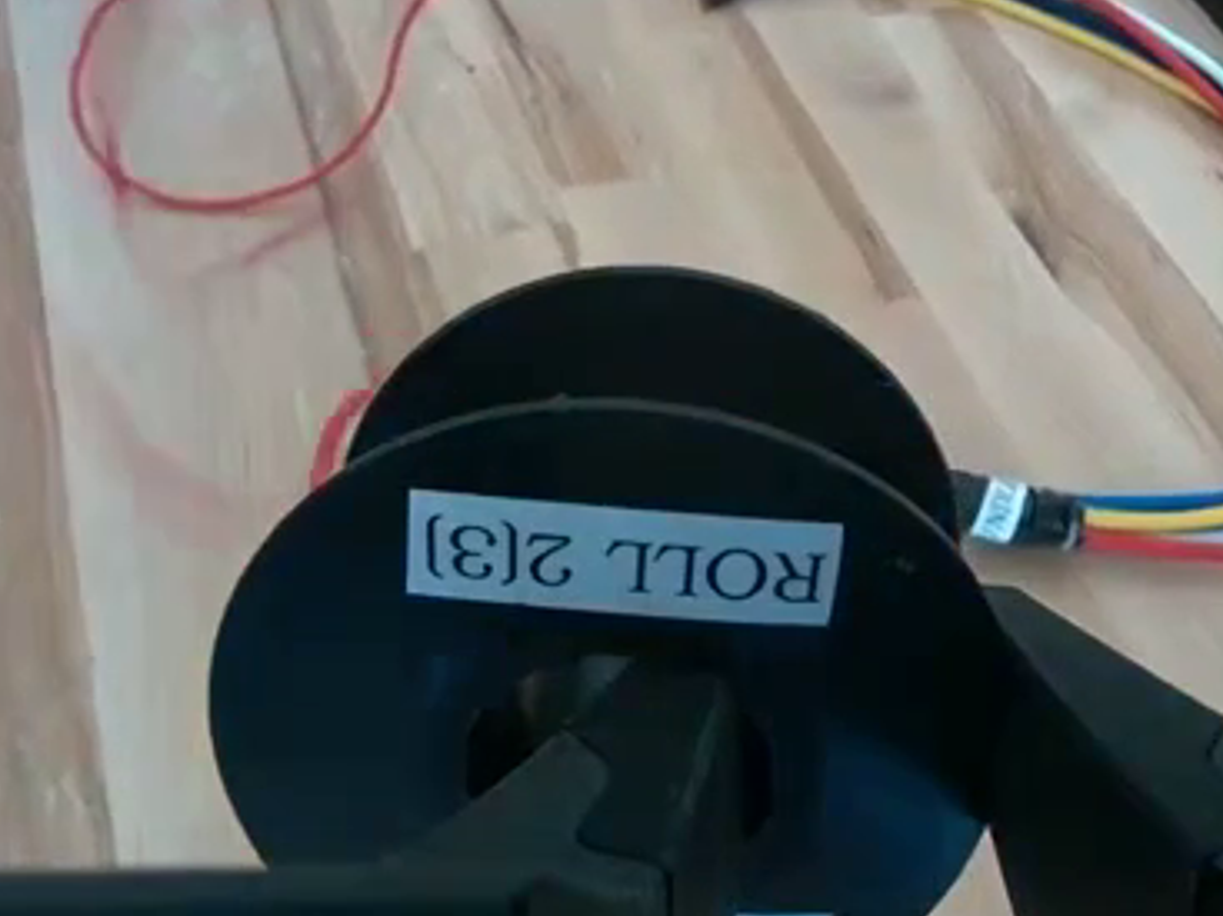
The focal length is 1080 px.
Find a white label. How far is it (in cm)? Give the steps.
Position in the image: (501, 551)
Endpoints: (410, 543), (839, 578)
Size in pixels = √((839 − 410)² + (578 − 543)²) = 430 px
Physical size ≈ 3.5 cm
Depth = focal length × physical size ÷ size in pixels = 1080 × 3.5 ÷ 430 = 8.8 cm
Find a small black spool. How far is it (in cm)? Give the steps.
Position in the image: (368, 674)
Endpoints: (300, 506), (990, 732)
Size in pixels = √((990 − 300)² + (732 − 506)²) = 726 px
Physical size ≈ 6.1 cm
Depth = focal length × physical size ÷ size in pixels = 1080 × 6.1 ÷ 726 = 9.1 cm
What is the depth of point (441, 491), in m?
0.09
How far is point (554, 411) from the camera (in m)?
0.08
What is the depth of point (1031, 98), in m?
0.38
